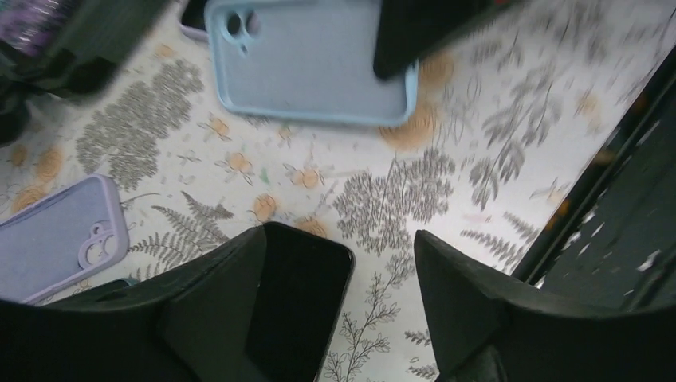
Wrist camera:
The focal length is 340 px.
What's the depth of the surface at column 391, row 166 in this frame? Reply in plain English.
The depth of the surface at column 391, row 166 is 23 cm.
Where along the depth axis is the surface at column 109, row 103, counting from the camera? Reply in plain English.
As far as I can tell, the surface at column 109, row 103 is 30 cm from the camera.
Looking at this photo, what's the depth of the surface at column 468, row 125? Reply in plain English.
The distance between the lens and the surface at column 468, row 125 is 23 cm.
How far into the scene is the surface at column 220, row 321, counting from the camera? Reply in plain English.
The surface at column 220, row 321 sits 10 cm from the camera.
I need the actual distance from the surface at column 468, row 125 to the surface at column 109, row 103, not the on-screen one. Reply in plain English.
A straight line from the surface at column 468, row 125 to the surface at column 109, row 103 would be 30 cm long.
